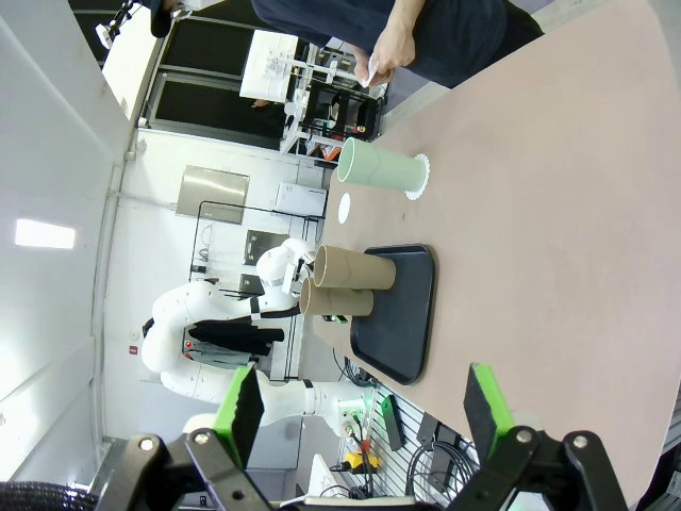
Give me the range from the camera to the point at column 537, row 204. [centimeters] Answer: 44.7 centimeters
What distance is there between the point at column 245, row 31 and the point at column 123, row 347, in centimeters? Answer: 447.1 centimeters
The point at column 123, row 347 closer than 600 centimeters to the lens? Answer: yes
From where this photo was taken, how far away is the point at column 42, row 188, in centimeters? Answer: 223.9 centimeters
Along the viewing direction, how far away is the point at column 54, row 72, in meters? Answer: 1.918 meters
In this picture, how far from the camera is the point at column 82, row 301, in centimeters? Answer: 338.8 centimeters
